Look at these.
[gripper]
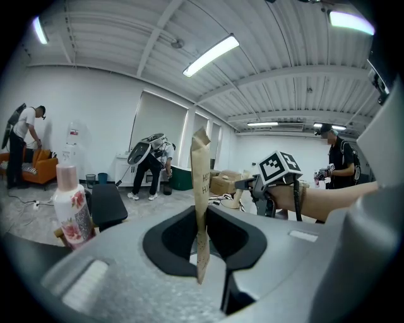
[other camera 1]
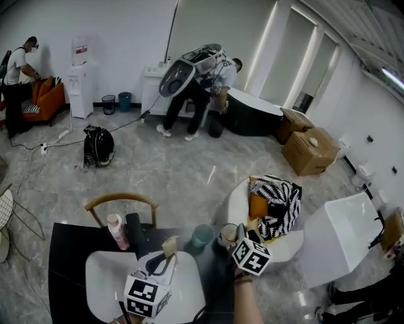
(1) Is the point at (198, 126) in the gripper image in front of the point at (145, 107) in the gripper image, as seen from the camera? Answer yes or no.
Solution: No
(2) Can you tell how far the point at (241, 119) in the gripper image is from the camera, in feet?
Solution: It's about 11.7ft away.
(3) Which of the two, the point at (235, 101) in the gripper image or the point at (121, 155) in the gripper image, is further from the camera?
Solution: I'd go with the point at (235, 101) in the gripper image.
